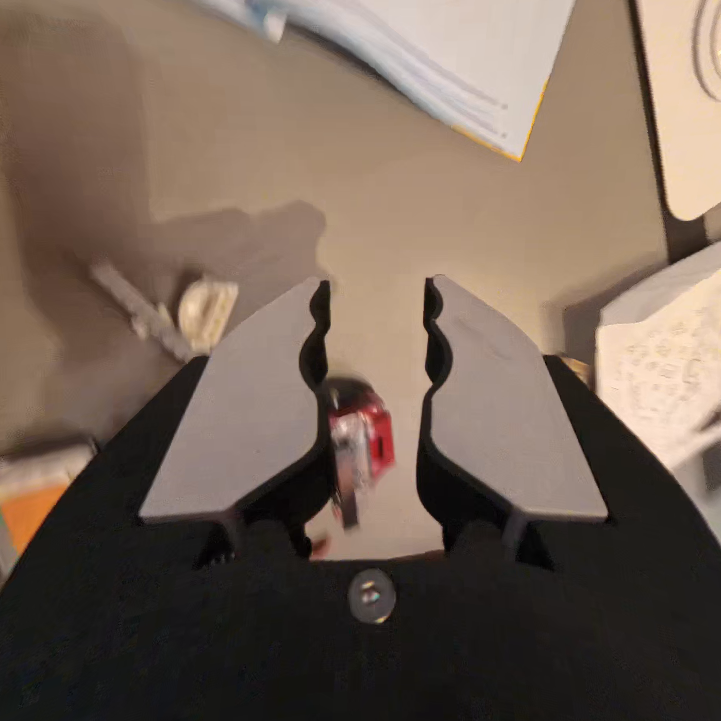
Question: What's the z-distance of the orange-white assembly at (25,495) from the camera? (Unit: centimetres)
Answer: I'd say 19.6 centimetres.

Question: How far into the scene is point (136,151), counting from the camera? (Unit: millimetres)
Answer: The camera is 181 millimetres from point (136,151).

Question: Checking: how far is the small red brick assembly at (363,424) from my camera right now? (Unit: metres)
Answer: Maybe 0.221 metres.

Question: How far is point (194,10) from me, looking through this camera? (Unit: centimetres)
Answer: The depth is 16.8 centimetres.

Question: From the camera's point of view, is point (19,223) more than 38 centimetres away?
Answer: No.

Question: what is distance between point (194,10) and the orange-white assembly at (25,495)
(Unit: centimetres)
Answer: roughly 22.4 centimetres

